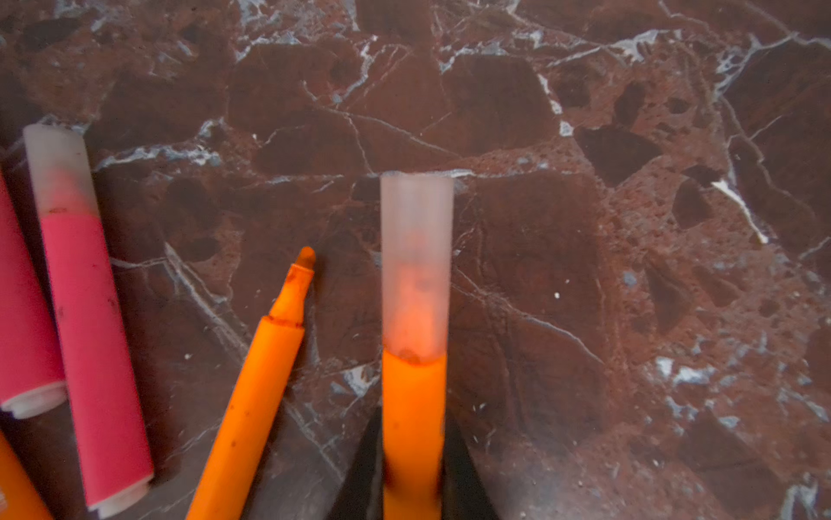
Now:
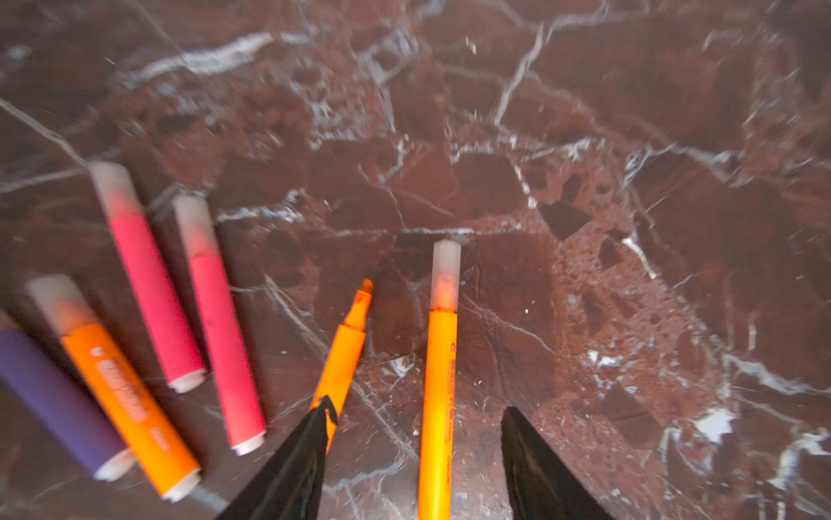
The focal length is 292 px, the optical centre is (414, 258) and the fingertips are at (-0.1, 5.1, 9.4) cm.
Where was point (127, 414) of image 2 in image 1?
out of view
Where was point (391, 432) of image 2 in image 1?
[342, 481]
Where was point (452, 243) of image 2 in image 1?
[437, 193]
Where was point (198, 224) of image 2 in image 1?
[61, 168]
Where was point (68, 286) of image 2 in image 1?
out of view
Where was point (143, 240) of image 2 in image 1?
out of view
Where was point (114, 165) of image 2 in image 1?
out of view
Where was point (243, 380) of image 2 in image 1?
[117, 401]
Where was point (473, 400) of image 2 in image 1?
[470, 433]
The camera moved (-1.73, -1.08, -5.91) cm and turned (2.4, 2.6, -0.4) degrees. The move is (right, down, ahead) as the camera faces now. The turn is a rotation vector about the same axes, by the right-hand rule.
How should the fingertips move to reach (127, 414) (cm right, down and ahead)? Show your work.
Match in image 1: out of view, so can't triangulate
Estimated depth ~ 14.4 cm
Right of the camera ~ -14.2 cm
Down from the camera ~ 7.2 cm
Offset = (right, down, depth) - fingertips = (-14.2, 7.2, 14.4) - (-0.1, 5.1, 9.4) = (-14.1, 2.1, 5.0) cm
Between the fingers? no
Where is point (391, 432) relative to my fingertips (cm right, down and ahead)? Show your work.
Match in image 1: (342, 481)
Lens distortion: small
Corrected for the turn = (342, 481) rotated by (-2.4, -2.6, 0.4) degrees = (323, 503)
Parallax in y = 503 - 432 = 71 px
Pixels from centre = 503 - 258 = 245 px
Depth = (focal length * move down - pixels from centre * move ahead) / parallax = (292 * (-1.08) - 245 * (-5.91)) / 71 = (-315.36 - (-1447.95)) / 71 = 1132.59 / 71 = 16.0 cm
Right of the camera ~ -1.3 cm
Down from the camera ~ 8.9 cm
Offset = (right, down, depth) - fingertips = (-1.3, 8.9, 16.0) - (-0.1, 5.1, 9.4) = (-1.2, 3.8, 6.6) cm
Between the fingers? no
